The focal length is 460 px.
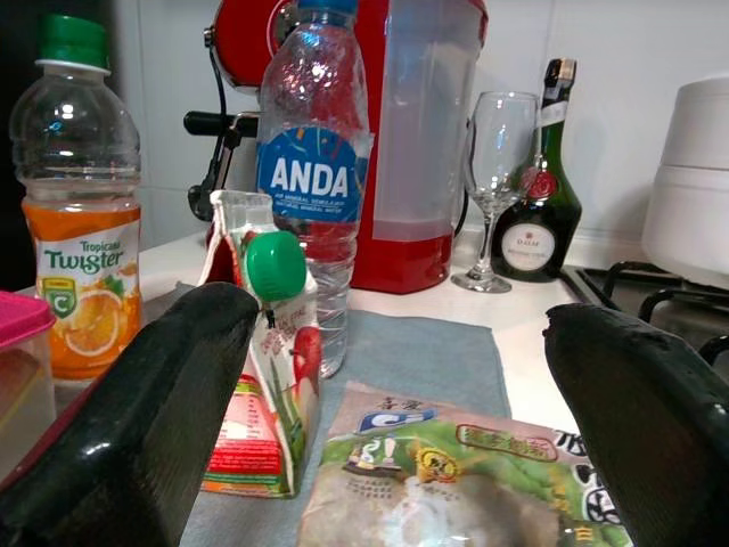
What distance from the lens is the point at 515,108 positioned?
0.458 metres

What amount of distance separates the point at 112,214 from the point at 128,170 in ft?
0.081

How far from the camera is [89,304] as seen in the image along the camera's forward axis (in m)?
0.235

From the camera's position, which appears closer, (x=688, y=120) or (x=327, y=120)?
(x=327, y=120)

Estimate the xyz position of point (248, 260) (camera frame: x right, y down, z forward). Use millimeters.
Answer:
(-44, -3, 176)

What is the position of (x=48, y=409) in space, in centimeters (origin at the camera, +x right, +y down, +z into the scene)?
(-13.0, 5.8, 18.9)

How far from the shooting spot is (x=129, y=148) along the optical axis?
9.31 inches

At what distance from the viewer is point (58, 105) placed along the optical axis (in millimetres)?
217

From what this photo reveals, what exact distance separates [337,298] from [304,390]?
65 millimetres

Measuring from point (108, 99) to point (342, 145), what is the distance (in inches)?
4.73

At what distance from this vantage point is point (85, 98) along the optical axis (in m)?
0.222

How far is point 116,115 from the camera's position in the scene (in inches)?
9.12

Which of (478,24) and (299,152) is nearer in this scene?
(299,152)

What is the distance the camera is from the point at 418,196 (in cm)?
43.2

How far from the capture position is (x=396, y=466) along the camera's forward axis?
166 mm

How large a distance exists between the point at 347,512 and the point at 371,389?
3.68 inches

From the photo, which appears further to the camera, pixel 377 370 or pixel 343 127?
pixel 377 370
